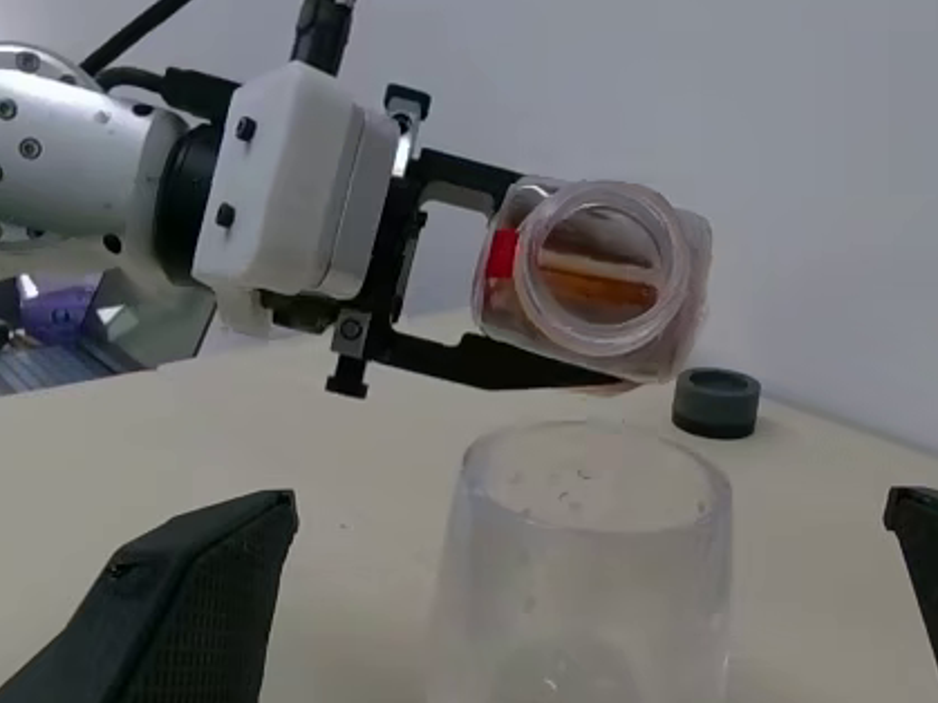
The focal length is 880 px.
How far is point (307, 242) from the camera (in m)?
0.197
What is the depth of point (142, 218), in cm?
24.2
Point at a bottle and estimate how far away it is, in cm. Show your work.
Pixel: (592, 276)
Endpoints: (485, 238), (704, 304)
Apparent span = √((704 - 485)² + (304 - 238)²) = 229 px
Real span ≈ 5.6 cm
Distance from the camera = focal length · real span / apparent span = 880 · 5.6 / 229 = 21.5 cm
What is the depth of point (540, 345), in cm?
21.8
